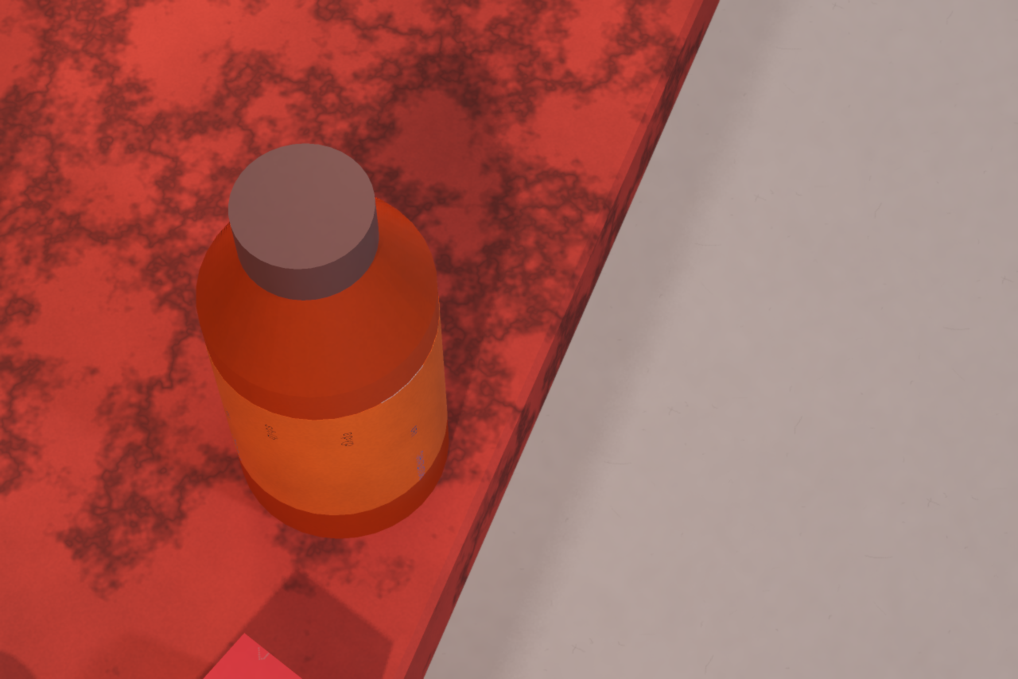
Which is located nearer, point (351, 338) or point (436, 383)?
point (351, 338)

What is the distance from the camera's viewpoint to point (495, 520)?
1.41m

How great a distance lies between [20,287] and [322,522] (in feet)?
0.36

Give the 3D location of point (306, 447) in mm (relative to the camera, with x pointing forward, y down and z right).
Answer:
(466, 24, -45)

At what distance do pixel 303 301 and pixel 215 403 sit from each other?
0.11m

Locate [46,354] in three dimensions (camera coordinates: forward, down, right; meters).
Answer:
(0.537, 0.004, -0.119)

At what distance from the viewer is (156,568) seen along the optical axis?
0.51 metres

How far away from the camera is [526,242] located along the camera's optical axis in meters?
0.55

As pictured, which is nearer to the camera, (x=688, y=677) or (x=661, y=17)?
(x=661, y=17)

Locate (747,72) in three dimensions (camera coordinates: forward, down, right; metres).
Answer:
(1.577, -0.202, 0.180)

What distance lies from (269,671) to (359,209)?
108 mm

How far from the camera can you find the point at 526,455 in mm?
1430

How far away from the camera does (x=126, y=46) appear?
583 mm

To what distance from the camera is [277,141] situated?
1.862 ft

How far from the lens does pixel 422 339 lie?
45.0 cm

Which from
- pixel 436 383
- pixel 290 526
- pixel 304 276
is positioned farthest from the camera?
pixel 290 526

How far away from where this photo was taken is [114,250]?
0.55 m

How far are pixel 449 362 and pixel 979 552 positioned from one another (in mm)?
930

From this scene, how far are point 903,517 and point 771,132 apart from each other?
12.53 inches

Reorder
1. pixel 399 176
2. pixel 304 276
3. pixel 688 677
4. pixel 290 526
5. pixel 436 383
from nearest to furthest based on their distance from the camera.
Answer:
pixel 304 276 → pixel 436 383 → pixel 290 526 → pixel 399 176 → pixel 688 677

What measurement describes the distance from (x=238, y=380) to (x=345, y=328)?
29 millimetres

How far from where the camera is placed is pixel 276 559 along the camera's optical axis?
51.1 cm

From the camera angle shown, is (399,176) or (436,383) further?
(399,176)
